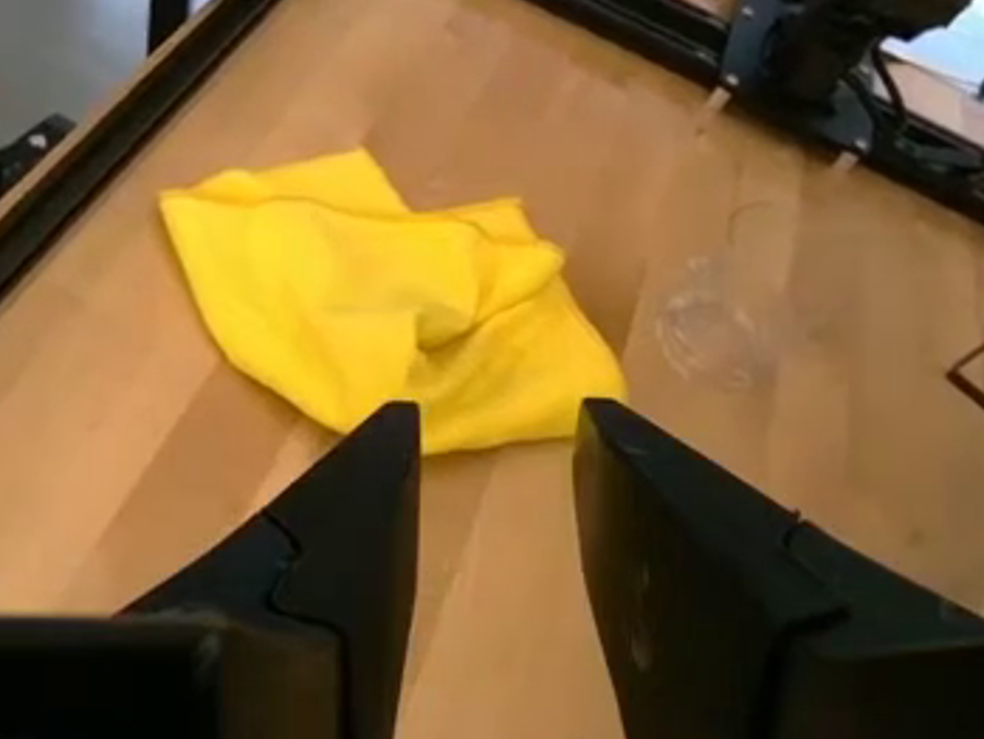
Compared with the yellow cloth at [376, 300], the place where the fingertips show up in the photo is lower.
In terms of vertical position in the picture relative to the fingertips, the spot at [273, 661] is further down.
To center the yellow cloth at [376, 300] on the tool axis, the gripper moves 3 cm left and 10 cm down.
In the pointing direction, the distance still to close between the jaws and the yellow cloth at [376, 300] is 31 cm.
